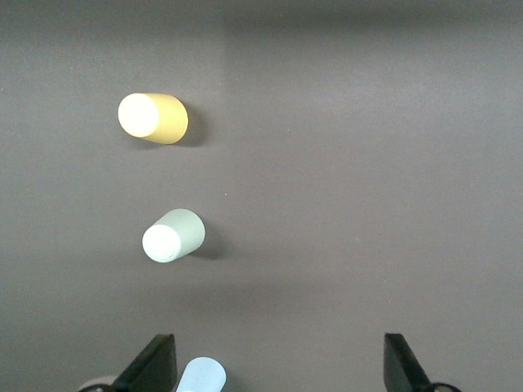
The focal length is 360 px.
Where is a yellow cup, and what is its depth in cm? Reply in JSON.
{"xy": [151, 117], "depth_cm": 47.0}
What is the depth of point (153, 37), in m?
0.527
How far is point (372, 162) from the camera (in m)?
0.550
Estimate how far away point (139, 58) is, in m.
0.534
